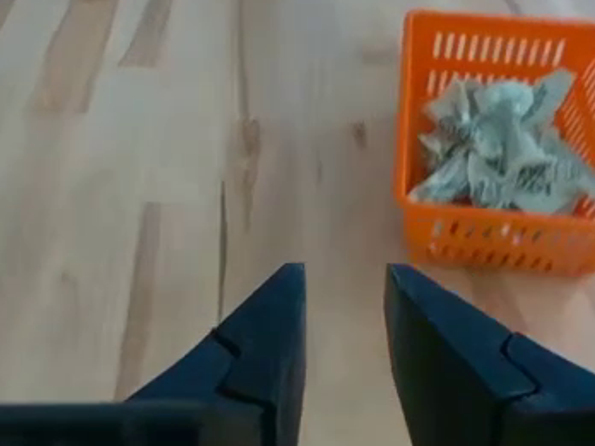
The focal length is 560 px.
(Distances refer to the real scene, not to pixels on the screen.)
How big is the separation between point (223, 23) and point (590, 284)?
308 millimetres

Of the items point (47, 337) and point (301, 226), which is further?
point (301, 226)

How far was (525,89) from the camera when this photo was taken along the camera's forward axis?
11.60 inches

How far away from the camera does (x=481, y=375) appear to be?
65 millimetres

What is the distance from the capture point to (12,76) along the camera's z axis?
15.13 inches

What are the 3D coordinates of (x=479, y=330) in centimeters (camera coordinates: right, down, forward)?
(2.5, 1.5, 7.7)

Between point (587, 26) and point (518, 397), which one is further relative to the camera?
point (587, 26)

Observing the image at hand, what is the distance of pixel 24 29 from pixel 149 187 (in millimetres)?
205

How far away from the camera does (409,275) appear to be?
10.0 centimetres

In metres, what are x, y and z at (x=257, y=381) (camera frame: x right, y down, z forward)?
(-0.004, 0.018, 0.064)

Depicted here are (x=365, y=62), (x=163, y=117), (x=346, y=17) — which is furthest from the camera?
(x=346, y=17)

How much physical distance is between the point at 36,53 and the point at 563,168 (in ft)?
1.173

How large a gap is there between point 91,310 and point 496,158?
0.214 m

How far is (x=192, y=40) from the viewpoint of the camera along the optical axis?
406mm

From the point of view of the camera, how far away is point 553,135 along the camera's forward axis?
29.2 centimetres

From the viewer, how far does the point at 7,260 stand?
287 millimetres

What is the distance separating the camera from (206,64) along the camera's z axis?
0.386 metres

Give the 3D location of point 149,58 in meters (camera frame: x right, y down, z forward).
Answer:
(-0.105, -0.116, 0.392)

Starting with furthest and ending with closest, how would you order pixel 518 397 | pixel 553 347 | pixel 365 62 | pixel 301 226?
pixel 365 62
pixel 301 226
pixel 553 347
pixel 518 397

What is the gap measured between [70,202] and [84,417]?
29.8 cm

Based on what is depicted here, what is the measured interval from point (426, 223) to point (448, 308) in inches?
6.37

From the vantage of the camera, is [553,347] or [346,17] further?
[346,17]

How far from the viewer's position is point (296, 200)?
1.006ft
